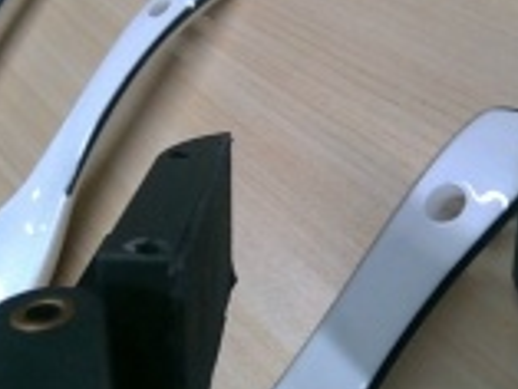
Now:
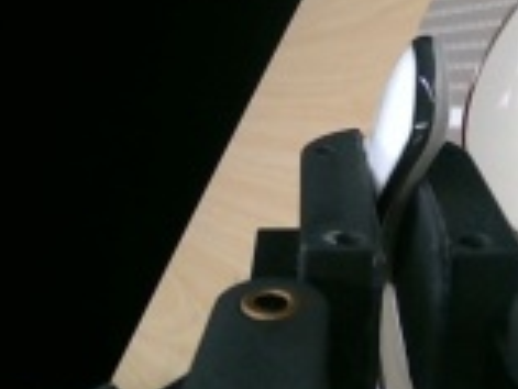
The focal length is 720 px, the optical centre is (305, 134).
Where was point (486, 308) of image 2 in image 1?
on the gripper
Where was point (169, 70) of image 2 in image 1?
out of view
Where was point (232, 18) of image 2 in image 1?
out of view
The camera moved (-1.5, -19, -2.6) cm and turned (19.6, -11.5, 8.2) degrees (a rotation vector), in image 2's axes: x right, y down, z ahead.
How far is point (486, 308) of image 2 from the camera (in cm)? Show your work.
Match in image 1: it moves with the camera, so can't triangulate
Depth ≈ 7.3 cm
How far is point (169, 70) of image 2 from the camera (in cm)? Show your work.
Match in image 1: out of view, so can't triangulate
Depth ≈ 115.6 cm
